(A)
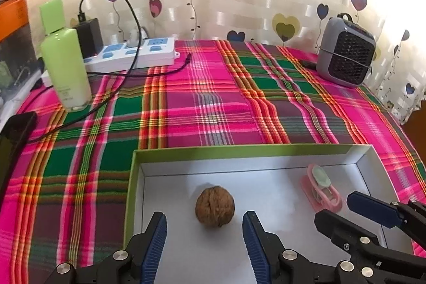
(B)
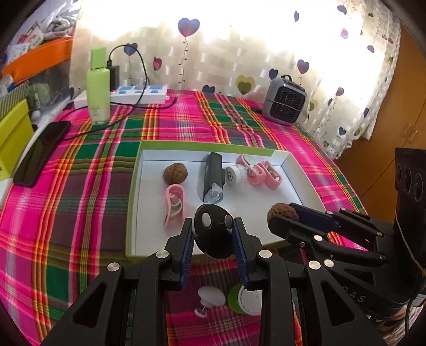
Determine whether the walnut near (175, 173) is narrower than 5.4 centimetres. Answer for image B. Yes
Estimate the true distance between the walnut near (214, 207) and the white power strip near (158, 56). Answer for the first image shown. ~25.4 centimetres
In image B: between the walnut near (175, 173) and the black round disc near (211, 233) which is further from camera the walnut
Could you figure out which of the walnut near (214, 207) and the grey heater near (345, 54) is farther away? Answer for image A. Looks like the grey heater.
